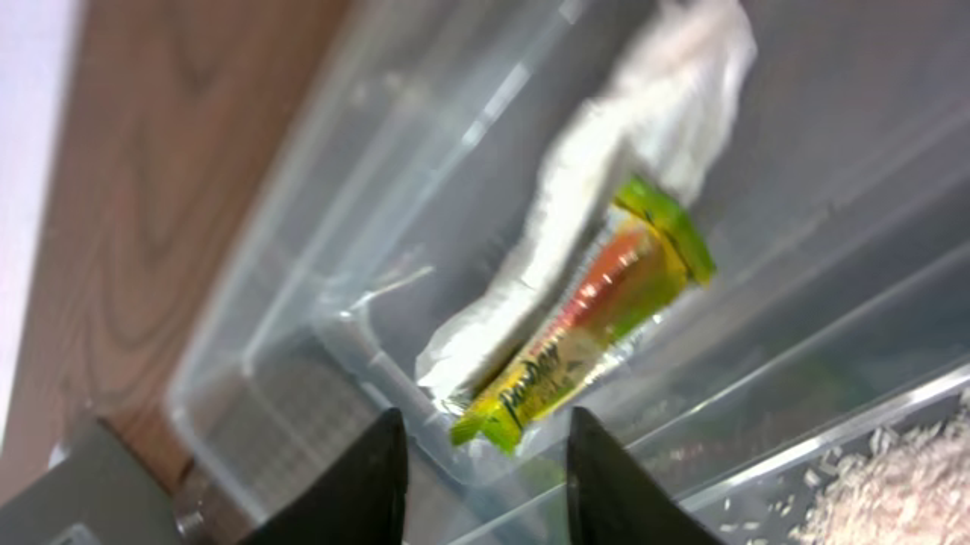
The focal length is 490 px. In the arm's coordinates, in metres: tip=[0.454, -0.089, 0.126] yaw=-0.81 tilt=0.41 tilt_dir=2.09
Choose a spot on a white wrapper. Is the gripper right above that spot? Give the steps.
White wrapper: at (652, 127)
Where the gripper would land: (589, 280)
Error right in the image ≈ 0.016 m
Error up in the image ≈ 0.055 m
Image right, in the arm's axes = (cos(yaw), sin(yaw)) = (cos(-0.81), sin(-0.81)) = (0.689, -0.724)
Image up, in the arm's axes = (-sin(yaw), cos(yaw)) = (0.724, 0.689)
Move = error right × image right + error up × image up = 0.016 × (0.689, -0.724) + 0.055 × (0.724, 0.689) = (0.051, 0.026) m
Target = tip + move = (0.454, -0.089) + (0.051, 0.026) = (0.505, -0.063) m
Length of the move = √(0.051² + 0.026²) = 0.057 m
Lined up (within 0.02 m)? 0.057 ≥ 0.02, so no
